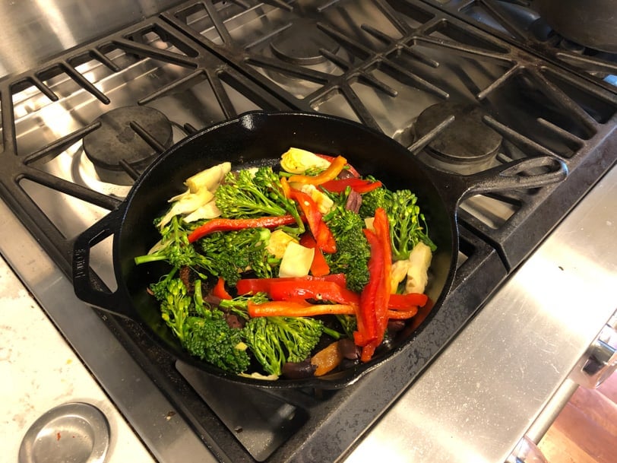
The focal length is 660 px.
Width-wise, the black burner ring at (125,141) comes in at 9.3 cm.
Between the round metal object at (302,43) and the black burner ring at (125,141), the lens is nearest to the black burner ring.
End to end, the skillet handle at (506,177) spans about 11.4 cm.
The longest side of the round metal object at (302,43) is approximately 8.7 cm.
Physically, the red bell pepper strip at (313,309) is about 14.6 cm in length.
